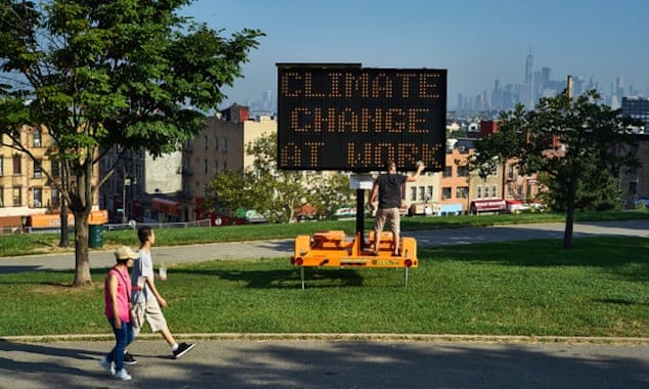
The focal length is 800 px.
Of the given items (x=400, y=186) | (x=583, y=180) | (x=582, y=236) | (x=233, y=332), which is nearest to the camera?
(x=233, y=332)

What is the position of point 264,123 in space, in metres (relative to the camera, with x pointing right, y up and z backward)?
(-5.74, 6.82, -76.31)

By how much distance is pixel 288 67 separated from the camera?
1578 cm

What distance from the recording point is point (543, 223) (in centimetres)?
3678

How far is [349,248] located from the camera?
51.0ft

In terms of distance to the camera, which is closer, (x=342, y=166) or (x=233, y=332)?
(x=233, y=332)

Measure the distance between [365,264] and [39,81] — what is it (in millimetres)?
7679

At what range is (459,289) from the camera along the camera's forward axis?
15.0m

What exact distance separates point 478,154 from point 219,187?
31369 millimetres

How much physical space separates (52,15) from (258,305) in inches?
262

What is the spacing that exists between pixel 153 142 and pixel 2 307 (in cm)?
463

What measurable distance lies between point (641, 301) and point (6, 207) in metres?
64.2

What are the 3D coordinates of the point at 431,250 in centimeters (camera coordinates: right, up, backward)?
(325, -170, -2420)

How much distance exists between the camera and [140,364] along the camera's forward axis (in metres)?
10.3

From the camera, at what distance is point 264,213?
5609 cm

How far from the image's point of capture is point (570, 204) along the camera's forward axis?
25.0m

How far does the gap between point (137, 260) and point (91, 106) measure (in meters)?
5.77

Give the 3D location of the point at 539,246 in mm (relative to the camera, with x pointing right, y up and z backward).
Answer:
(7061, -1694, -26094)

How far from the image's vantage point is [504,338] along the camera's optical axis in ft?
37.5

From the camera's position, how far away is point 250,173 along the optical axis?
182ft

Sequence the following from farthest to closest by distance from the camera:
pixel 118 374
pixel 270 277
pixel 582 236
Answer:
1. pixel 582 236
2. pixel 270 277
3. pixel 118 374

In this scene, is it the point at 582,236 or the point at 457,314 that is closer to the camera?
the point at 457,314

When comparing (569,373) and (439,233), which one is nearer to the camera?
(569,373)
